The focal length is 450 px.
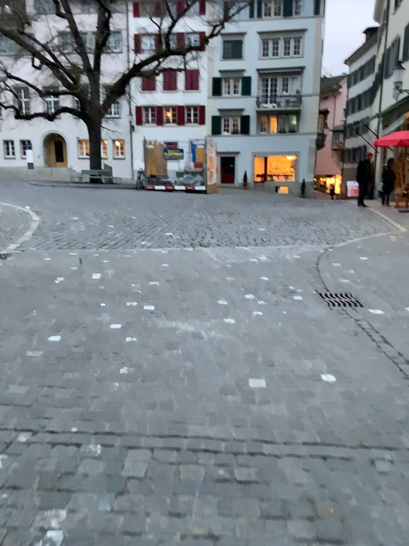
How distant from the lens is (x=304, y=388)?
277cm

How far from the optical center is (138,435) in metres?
2.22

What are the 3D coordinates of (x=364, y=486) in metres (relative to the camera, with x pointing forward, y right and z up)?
(1.90, 0.68, -0.92)

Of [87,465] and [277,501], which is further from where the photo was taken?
[87,465]

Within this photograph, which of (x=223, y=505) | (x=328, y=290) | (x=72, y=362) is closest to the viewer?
(x=223, y=505)

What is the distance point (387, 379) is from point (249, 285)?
7.31 ft

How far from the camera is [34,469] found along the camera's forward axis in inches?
76.7

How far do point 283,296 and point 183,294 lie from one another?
1038 millimetres

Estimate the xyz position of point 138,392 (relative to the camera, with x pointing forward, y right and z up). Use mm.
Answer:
(2646, -381, -732)

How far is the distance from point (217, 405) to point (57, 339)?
1.47 meters

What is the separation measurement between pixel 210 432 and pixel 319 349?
1421 millimetres

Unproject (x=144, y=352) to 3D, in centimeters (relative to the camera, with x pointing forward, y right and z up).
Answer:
(323, -42, -60)

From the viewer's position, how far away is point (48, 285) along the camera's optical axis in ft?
15.4

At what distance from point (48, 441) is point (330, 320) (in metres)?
2.72

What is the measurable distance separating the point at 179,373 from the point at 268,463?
1.00 metres

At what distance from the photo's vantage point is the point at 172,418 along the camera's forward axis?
2.39 m

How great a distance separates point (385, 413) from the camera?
2.51 meters

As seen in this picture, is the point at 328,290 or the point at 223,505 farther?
the point at 328,290

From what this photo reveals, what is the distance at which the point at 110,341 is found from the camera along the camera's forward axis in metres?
3.39

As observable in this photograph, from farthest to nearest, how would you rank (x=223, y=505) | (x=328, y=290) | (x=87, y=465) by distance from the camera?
(x=328, y=290), (x=87, y=465), (x=223, y=505)

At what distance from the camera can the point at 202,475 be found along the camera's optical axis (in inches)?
76.7

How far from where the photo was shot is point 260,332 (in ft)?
12.2
